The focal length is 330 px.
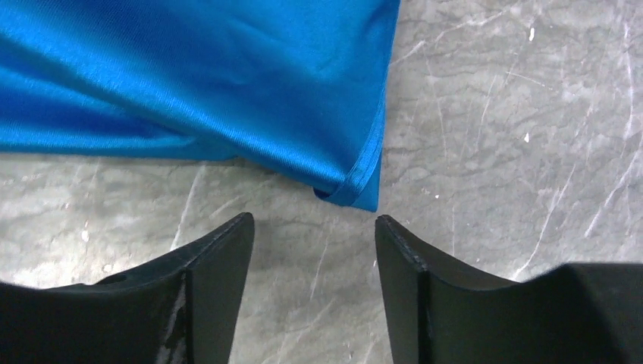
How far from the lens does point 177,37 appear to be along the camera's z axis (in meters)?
0.14

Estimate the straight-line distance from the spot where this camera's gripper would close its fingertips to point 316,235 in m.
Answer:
0.03

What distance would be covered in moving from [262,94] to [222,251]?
0.265 ft

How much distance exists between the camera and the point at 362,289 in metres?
0.19

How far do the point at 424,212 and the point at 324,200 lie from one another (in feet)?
0.23

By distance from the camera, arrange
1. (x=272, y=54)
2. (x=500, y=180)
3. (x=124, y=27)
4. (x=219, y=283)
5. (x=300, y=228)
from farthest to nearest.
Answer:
(x=500, y=180)
(x=300, y=228)
(x=272, y=54)
(x=124, y=27)
(x=219, y=283)

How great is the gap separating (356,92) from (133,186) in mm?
117

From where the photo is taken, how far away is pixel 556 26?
219 mm

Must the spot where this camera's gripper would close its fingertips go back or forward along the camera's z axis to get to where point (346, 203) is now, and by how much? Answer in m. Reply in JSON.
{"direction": "forward", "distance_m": 0.022}

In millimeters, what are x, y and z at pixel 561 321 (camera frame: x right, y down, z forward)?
(26, 15, 36)

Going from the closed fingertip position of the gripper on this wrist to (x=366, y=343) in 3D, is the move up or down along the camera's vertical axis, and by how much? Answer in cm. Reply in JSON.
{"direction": "down", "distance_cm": 8.0}

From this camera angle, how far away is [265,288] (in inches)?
6.90

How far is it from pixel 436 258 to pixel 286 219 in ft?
0.33

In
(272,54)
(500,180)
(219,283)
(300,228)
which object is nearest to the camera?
(219,283)

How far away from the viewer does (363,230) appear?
0.19 metres

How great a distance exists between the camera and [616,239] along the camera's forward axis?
10.30 inches

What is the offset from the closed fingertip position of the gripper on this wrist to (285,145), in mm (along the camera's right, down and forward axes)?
(-13, -34, 1)

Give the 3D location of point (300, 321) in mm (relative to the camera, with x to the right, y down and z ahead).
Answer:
(-15, 79, 184)

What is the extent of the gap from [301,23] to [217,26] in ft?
0.13

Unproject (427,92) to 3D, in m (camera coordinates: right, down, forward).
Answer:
(0.059, -0.052, 0.193)

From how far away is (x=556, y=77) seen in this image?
0.735 ft

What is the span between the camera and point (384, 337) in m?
0.20

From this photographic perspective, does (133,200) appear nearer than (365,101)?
Yes

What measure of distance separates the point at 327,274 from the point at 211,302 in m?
0.10

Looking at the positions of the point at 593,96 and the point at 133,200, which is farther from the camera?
the point at 593,96

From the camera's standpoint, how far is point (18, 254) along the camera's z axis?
139mm
